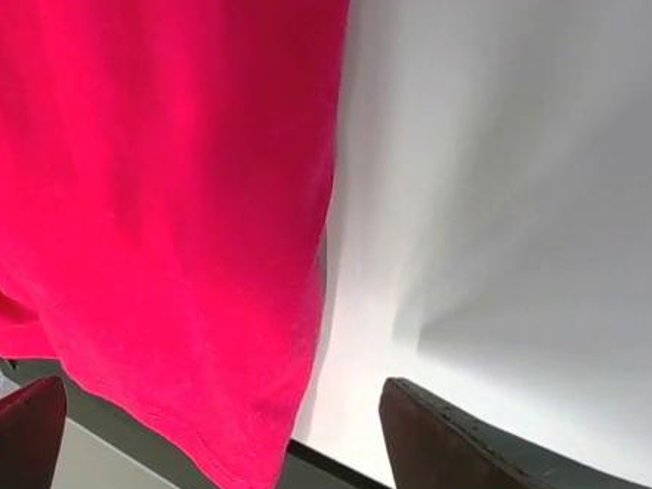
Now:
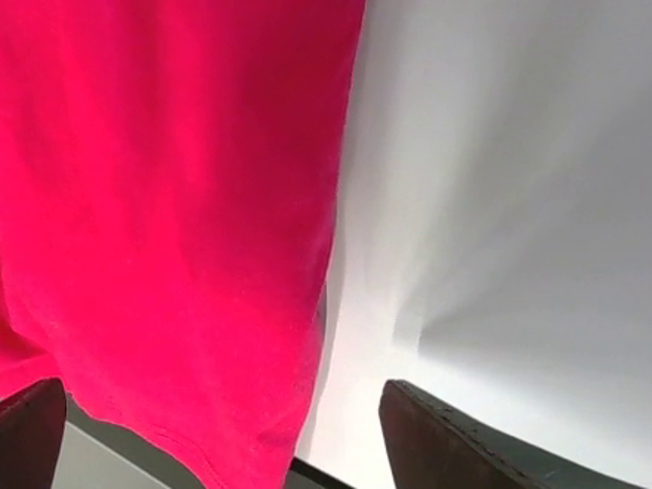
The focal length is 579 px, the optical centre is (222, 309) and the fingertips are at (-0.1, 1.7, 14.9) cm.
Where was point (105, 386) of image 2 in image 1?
[94, 357]
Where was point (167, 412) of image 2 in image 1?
[159, 390]
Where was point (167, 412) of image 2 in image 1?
[159, 390]
